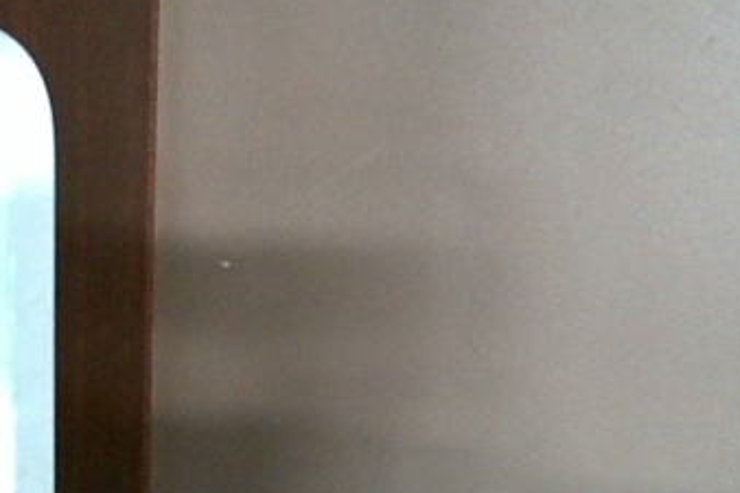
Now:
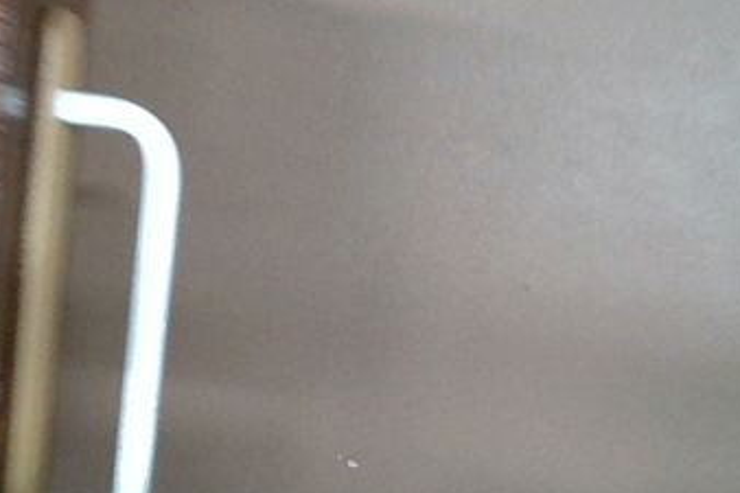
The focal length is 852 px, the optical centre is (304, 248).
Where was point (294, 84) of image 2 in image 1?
out of view
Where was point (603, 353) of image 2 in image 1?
out of view
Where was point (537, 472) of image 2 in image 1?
out of view
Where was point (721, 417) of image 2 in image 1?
out of view
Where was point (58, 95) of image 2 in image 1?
moved
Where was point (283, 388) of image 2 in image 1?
[676, 433]
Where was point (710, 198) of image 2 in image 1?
out of view
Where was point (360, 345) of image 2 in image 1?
out of view
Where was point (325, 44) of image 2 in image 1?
out of view
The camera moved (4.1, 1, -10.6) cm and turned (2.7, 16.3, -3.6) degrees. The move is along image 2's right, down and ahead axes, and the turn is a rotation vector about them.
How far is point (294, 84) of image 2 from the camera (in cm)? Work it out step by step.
Match in image 1: out of view, so can't triangulate
Depth by eye ≈ 36.8 cm
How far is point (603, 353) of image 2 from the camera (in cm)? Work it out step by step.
Match in image 1: out of view, so can't triangulate
Depth by eye ≈ 37.2 cm
